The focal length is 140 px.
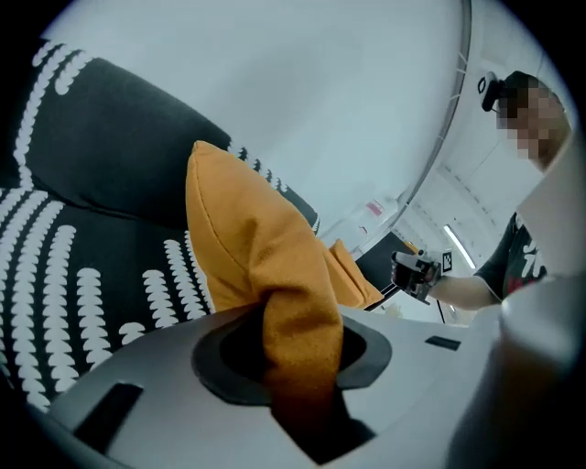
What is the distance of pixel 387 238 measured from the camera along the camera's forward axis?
0.97 m

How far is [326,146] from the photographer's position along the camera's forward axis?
0.56 metres

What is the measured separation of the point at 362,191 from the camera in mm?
1065

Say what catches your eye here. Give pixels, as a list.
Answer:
- bunched orange fabric (247, 237)

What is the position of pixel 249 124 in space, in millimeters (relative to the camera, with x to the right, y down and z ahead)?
(-117, -325, 333)

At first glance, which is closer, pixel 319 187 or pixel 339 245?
pixel 319 187

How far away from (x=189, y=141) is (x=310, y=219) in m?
0.69

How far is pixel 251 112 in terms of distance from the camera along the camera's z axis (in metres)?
0.31

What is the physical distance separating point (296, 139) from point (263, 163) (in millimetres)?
187

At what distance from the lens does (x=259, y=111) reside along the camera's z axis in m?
0.32

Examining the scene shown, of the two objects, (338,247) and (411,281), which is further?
(338,247)

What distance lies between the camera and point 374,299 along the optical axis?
782 mm

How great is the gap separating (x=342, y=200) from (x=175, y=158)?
40.39 inches

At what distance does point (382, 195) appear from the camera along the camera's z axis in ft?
3.62

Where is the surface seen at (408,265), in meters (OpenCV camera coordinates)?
(0.290, 0.074, 0.271)

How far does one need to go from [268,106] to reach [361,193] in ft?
3.36

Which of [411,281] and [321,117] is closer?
[411,281]

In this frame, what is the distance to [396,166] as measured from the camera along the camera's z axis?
103.4 centimetres
